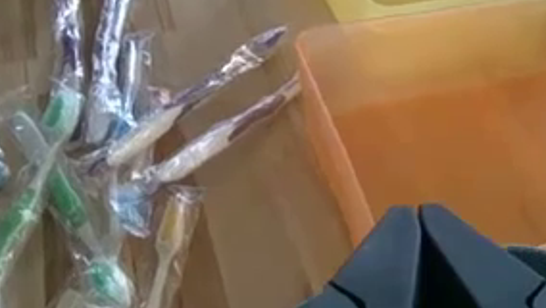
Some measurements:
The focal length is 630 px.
- What is the depth value of the surface at (66, 307)?
[a] 48 cm [b] 32 cm
- [b]
- How much distance separates the camera from the surface at (162, 172)?
[a] 8 cm [b] 4 cm [c] 36 cm [d] 17 cm
- [c]
- farther from camera: the surface at (156, 214) than the surface at (256, 85)?
[a] No [b] Yes
- [a]
- Guess how far the surface at (421, 47) is from the lens.
[a] 64 cm [b] 42 cm [c] 150 cm [d] 98 cm
- [b]
- Please report the distance between the lens and the surface at (97, 83).
[a] 42 cm [b] 20 cm
- [a]
- the depth at the surface at (358, 12)?
[a] 42 cm [b] 62 cm
- [a]
- Estimate, in the real 3D scene, the distance from the surface at (256, 85) to the surface at (162, 172).
[a] 11 cm [b] 18 cm
- [a]
- If you stretched a string from the surface at (421, 47) straight to the surface at (156, 214), how long would it be?
[a] 20 cm [b] 55 cm [c] 33 cm [d] 13 cm
- [a]
